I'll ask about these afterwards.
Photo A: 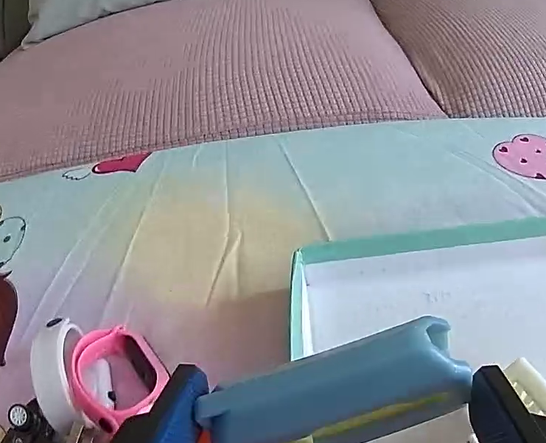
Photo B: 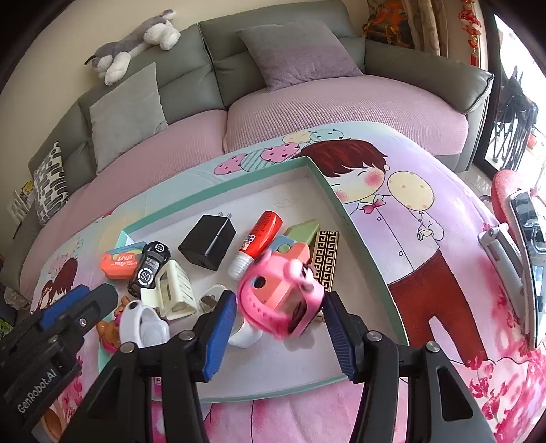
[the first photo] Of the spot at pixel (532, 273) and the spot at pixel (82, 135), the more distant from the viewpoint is the spot at pixel (82, 135).
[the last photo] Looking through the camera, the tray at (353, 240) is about 0.175 meters away.
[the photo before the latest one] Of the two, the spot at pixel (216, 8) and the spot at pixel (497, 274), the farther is the spot at pixel (216, 8).
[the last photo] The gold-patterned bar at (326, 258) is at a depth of 0.170 meters.
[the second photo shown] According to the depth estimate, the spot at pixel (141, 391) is 0.049 meters from the camera.
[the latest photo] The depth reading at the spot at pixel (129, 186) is 0.431 meters.
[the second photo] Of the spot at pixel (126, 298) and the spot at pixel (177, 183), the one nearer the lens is the spot at pixel (126, 298).
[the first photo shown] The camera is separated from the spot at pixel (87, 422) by 0.191 meters.
